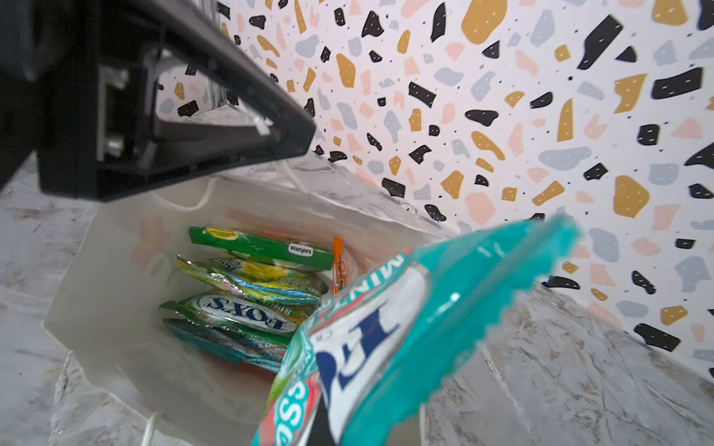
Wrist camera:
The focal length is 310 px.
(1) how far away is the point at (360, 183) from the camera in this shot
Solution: 66.0 cm.
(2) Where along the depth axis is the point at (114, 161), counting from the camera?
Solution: 9.2 cm.
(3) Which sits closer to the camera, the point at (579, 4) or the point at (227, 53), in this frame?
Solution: The point at (227, 53).
